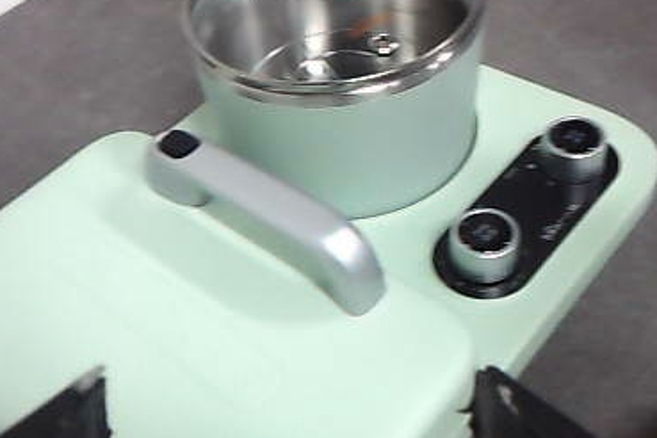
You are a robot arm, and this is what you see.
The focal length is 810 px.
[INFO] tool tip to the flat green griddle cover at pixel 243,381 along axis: 18 centimetres
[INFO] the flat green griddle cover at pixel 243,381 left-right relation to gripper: left
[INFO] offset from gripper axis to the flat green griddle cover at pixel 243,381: left by 2 centimetres and down by 12 centimetres
